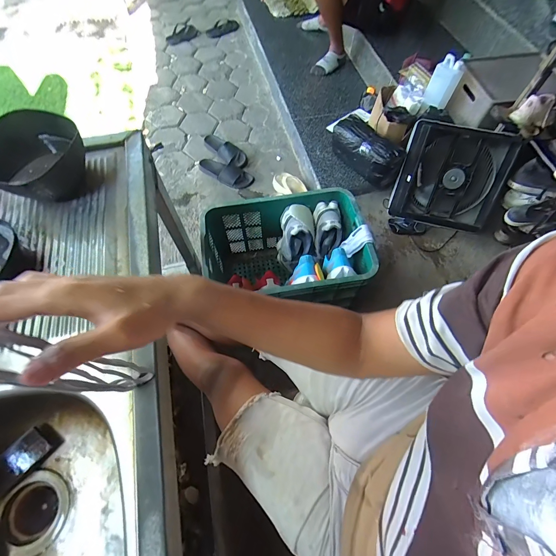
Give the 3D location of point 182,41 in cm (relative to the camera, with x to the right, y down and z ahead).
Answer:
(-66.9, -164.5, 206.3)

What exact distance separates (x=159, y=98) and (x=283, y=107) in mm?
817

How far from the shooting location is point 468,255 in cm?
127.4

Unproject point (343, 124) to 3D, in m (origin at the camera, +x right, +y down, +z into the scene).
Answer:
(0.289, -0.675, 1.299)

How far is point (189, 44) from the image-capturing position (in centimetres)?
207.8

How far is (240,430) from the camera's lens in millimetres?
510

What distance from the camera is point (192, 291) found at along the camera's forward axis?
26.6 cm

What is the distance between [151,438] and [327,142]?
144.6 cm

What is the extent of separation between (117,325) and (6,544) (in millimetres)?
500

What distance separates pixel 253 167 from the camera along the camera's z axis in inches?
62.48

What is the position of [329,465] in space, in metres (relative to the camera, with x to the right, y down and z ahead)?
(0.074, 0.273, 0.432)

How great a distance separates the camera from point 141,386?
0.404 m

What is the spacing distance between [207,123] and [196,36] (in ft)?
3.217

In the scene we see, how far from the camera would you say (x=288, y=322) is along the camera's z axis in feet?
1.092

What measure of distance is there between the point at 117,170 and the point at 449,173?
117.5 centimetres

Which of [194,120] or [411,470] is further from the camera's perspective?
[194,120]

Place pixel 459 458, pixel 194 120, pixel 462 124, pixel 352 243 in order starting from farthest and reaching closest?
pixel 194 120 → pixel 462 124 → pixel 352 243 → pixel 459 458

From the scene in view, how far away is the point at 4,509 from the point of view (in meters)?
0.451

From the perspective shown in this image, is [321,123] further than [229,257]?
Yes

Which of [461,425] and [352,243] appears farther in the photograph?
[352,243]

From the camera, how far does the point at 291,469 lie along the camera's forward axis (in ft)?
1.475

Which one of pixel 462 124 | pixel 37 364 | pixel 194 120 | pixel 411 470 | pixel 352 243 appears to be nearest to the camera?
pixel 37 364

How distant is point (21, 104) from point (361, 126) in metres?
1.871
